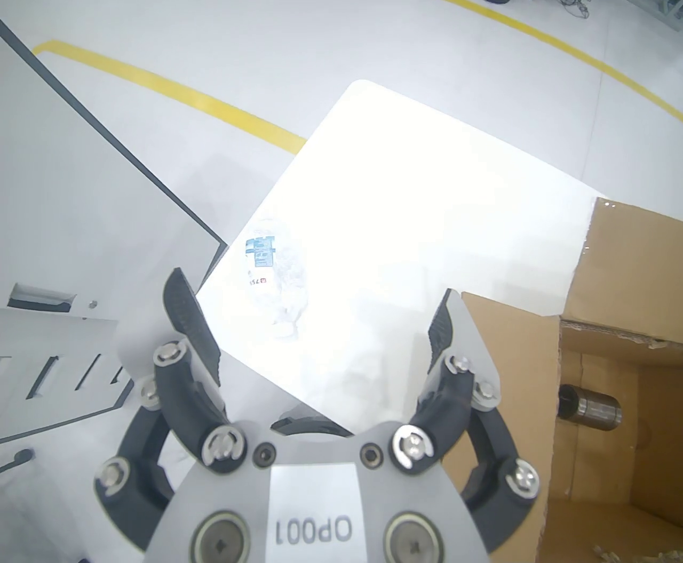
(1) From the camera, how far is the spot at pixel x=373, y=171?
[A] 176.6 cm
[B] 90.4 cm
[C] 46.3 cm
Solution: C
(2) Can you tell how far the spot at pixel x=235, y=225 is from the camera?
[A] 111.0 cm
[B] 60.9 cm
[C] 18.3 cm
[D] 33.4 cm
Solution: A
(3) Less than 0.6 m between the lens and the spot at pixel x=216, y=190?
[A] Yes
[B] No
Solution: B
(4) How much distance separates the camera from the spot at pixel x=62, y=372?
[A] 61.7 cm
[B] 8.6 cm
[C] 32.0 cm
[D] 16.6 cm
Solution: A
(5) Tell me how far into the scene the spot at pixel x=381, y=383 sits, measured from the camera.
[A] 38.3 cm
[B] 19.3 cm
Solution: A
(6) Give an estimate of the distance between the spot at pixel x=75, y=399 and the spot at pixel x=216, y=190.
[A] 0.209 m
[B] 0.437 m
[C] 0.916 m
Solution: C
